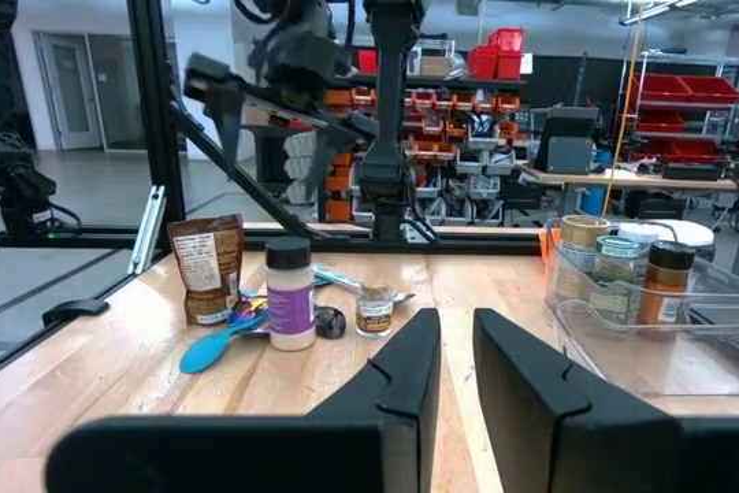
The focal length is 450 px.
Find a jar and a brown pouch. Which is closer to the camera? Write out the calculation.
Jar: at (288, 251), depth ≈ 42.3 cm
Brown pouch: at (205, 238), depth ≈ 46.7 cm
Comparison: 42.3 < 46.7
Closer to the camera: jar
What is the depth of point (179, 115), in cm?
66.6
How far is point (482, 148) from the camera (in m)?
2.228
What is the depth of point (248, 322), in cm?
46.9
